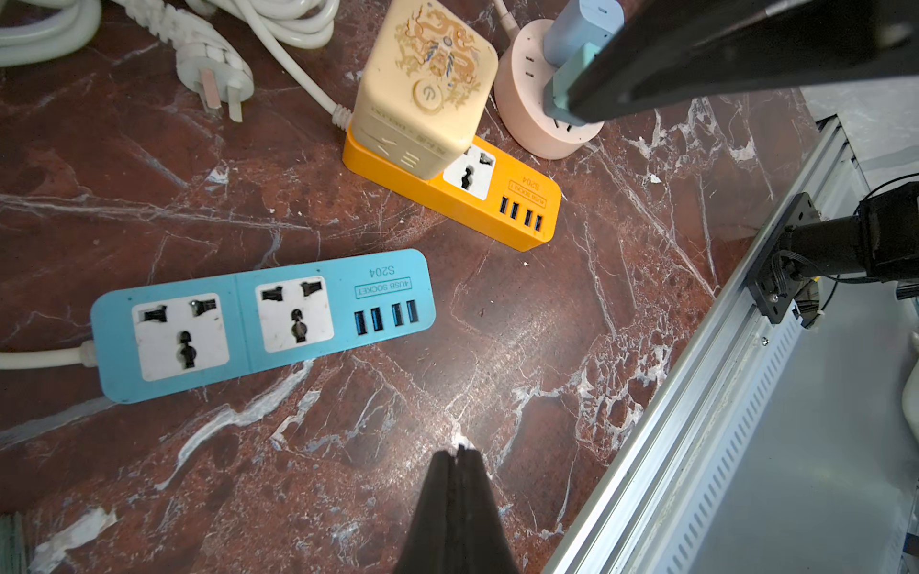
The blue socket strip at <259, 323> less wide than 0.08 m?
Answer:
yep
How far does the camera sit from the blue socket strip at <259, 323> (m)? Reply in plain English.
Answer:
0.17 m or so.
